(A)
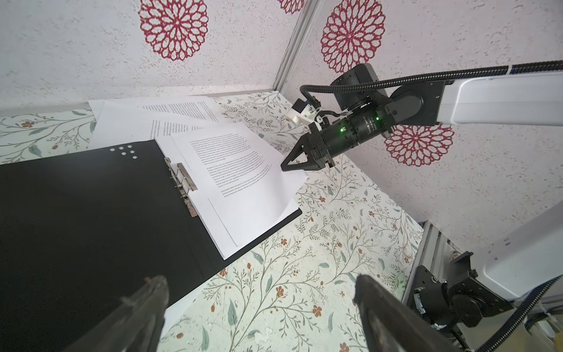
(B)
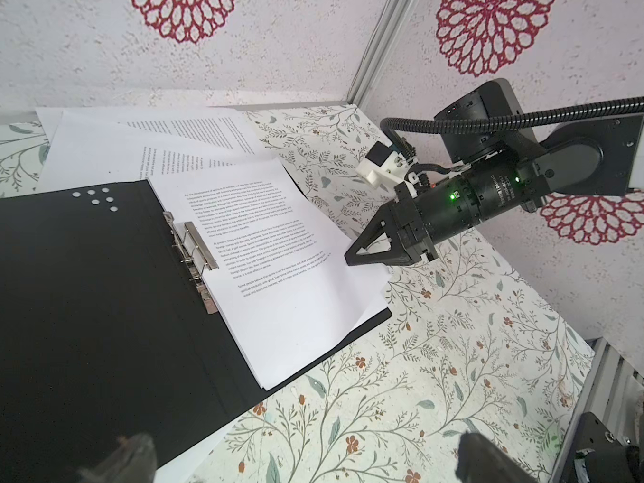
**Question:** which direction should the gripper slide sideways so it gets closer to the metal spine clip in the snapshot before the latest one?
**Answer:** left

